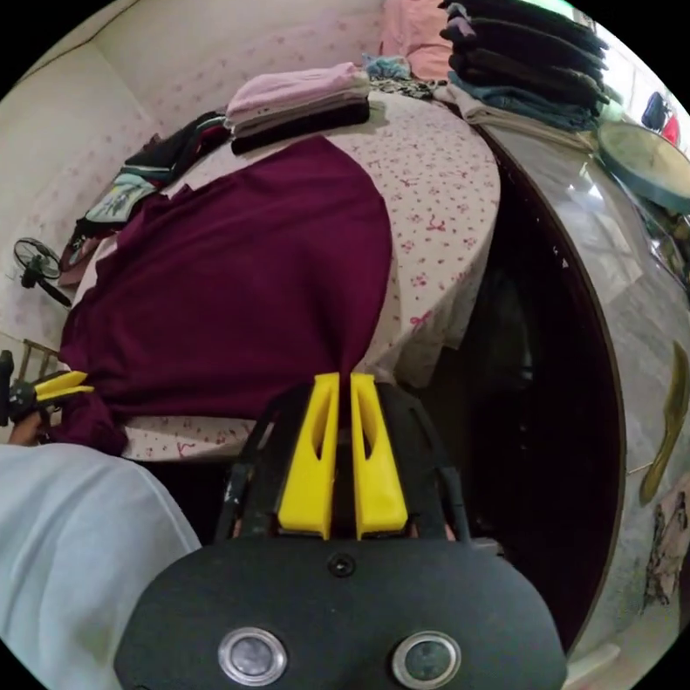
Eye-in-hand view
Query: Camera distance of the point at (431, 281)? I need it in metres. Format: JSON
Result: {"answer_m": 0.26}
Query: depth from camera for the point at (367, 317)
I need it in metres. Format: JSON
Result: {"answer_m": 0.24}
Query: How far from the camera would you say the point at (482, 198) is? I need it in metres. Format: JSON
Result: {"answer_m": 0.30}
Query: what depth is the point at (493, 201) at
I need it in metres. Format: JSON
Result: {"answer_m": 0.29}
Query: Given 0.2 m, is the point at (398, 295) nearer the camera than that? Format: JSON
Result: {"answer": false}
